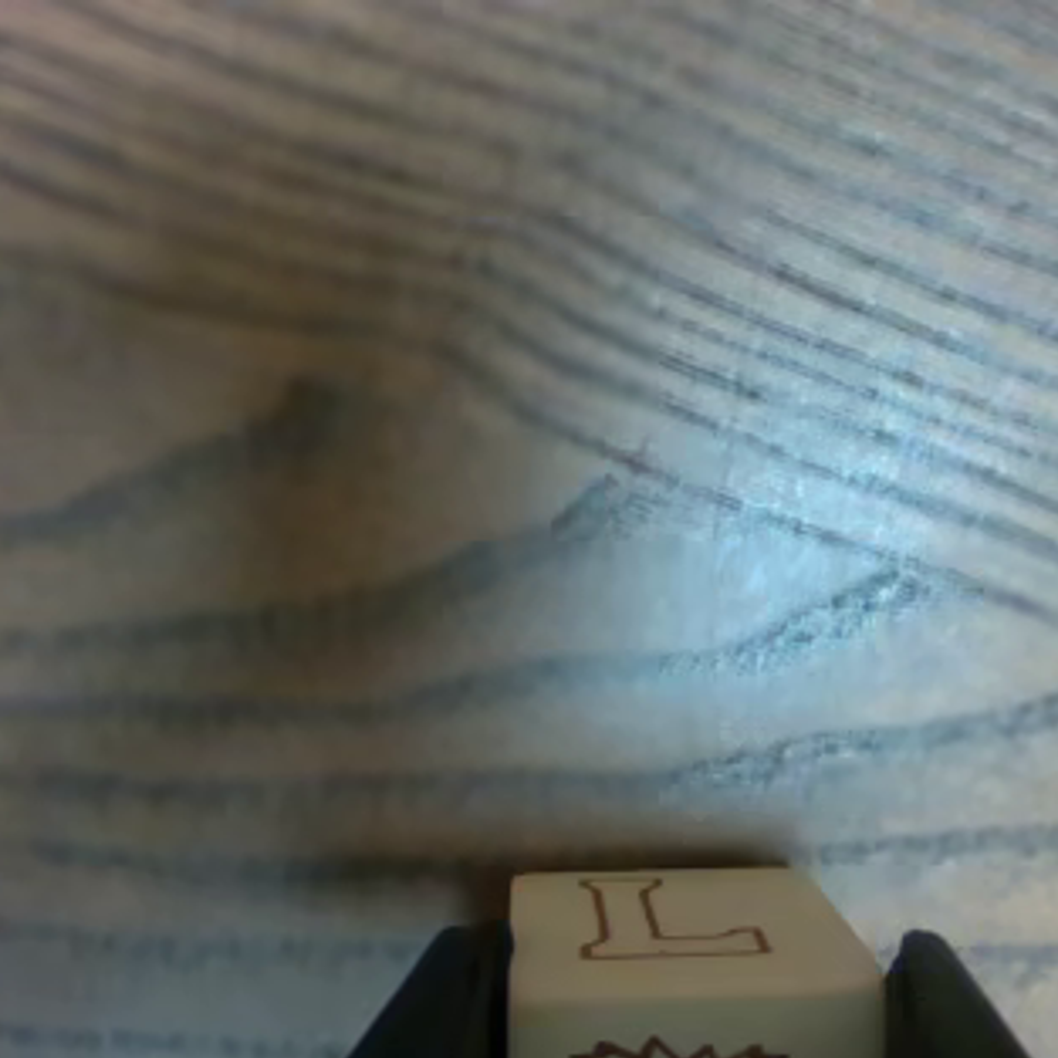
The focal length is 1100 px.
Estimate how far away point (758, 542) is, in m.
0.114
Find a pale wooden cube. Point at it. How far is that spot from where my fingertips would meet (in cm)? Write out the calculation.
Where the fingertips would meet: at (651, 1001), depth ≈ 9.5 cm
Pale wooden cube: at (694, 975), depth ≈ 8.4 cm
Forward = object depth - fingertip depth = 8.4 - 9.5 = -1.1 cm
Right of the fingertips ≈ 0.3 cm
Down from the fingertips ≈ -0.6 cm
Straight-line distance = √(forward² + right² + down²) = √((-1.1)² + 0.3² + (-0.6)²) = 1.3 cm
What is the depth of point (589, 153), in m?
0.108
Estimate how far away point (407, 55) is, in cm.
10.4
